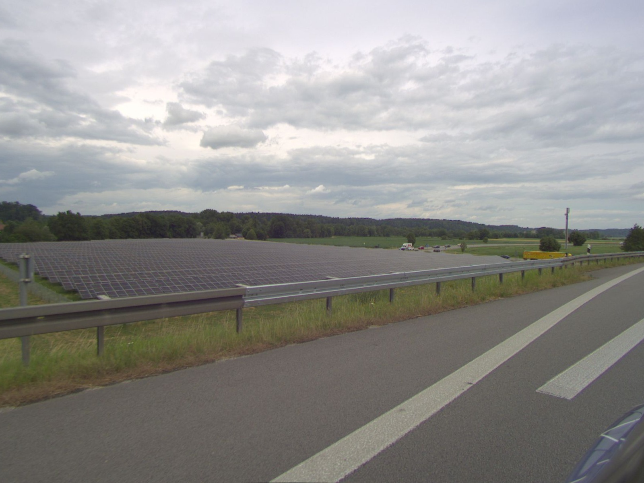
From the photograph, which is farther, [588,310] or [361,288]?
[588,310]

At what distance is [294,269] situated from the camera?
242 ft

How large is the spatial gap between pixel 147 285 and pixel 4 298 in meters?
21.4

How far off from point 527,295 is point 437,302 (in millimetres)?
3514

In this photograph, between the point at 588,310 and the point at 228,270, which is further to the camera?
the point at 228,270

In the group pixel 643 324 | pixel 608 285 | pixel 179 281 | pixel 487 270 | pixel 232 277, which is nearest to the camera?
pixel 643 324

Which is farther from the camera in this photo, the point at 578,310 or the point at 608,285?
the point at 608,285

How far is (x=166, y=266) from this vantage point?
75.0 m

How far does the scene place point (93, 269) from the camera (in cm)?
6576

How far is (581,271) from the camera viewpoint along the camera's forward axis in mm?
19561

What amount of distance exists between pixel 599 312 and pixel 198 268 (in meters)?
67.4

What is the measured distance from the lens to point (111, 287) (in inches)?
1947

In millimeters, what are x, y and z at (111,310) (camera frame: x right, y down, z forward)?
(-22350, 7062, 40882)

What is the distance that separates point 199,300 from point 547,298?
2081 inches

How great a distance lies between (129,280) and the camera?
2319 inches

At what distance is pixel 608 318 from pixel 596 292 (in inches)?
176

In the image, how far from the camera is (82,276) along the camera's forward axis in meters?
56.3

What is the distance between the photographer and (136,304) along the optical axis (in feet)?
140

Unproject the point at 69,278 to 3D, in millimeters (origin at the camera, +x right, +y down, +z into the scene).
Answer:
(-40162, 5659, 60634)

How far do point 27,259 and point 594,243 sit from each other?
26.8 m

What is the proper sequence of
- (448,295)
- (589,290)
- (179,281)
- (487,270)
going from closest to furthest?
(448,295) → (487,270) → (589,290) → (179,281)

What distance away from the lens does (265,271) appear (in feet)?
226

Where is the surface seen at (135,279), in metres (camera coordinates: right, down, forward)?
(-28.99, 5.62, 60.00)
